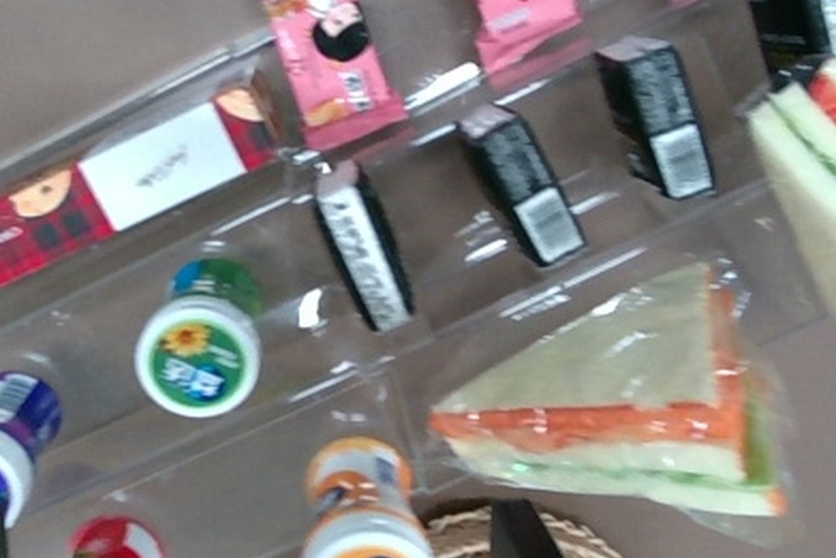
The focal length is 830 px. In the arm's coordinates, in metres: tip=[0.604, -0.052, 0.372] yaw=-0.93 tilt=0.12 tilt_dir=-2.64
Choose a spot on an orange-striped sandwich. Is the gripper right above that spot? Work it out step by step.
Orange-striped sandwich: pixel (616, 400)
Spot straight below the gripper: (303, 176)
Error right in the picture ≈ 0.127 m
Error up in the picture ≈ -0.059 m
Picture right, in the arm's axes = (cos(yaw), sin(yaw)) = (cos(-0.93), sin(-0.93)) = (0.598, -0.802)
Picture up, in the arm's axes = (-sin(yaw), cos(yaw)) = (0.802, 0.598)
Move = error right · picture right + error up · picture up = 0.127 · (0.598, -0.802) + (-0.059) · (0.802, 0.598) = (0.029, -0.137) m
New position = tip + move = (0.604, -0.052) + (0.029, -0.137) = (0.633, -0.189) m
Distance to move = √(0.029² + (-0.137)²) = 0.140 m
Lined up (within 0.02 m)? 0.140 ≥ 0.02, so no
